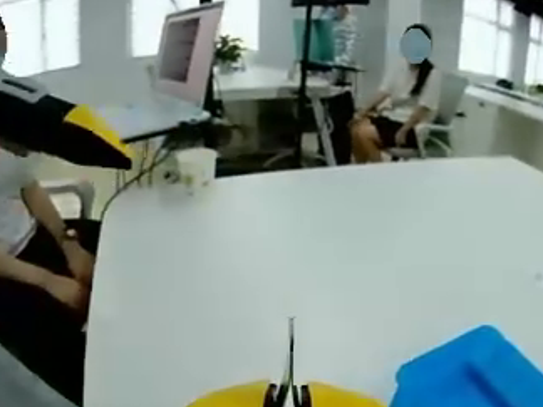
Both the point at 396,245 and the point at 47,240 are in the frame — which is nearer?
the point at 396,245

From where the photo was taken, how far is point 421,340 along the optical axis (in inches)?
12.85

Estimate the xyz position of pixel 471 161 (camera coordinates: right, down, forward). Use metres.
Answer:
(0.562, -0.121, 0.880)

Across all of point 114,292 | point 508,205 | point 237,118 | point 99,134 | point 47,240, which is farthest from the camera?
point 237,118

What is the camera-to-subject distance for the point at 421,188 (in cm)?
68.7

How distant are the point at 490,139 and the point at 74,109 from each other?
10.563 ft

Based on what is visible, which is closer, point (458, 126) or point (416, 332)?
point (416, 332)

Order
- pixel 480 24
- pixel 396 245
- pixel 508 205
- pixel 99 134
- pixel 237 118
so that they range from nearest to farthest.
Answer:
pixel 99 134, pixel 396 245, pixel 508 205, pixel 237 118, pixel 480 24

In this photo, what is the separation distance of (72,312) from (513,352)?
30.31 inches

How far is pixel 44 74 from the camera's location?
11.655 ft

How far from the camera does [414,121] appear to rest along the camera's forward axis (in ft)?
6.323

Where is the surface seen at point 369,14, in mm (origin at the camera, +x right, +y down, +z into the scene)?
(1301, -2571, 4170)

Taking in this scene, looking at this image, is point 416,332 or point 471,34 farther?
point 471,34

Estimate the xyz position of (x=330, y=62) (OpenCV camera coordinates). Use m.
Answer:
(0.293, -0.707, 1.660)

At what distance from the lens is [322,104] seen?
88.78 inches

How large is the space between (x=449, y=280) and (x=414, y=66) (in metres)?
1.881

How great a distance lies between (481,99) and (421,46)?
125.3cm

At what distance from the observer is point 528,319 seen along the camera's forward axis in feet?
1.105

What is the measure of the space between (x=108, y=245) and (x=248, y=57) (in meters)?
4.186

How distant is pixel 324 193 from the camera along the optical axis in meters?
0.650

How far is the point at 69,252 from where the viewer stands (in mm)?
745

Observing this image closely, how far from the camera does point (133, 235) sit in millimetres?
502

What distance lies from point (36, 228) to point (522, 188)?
48.94 inches
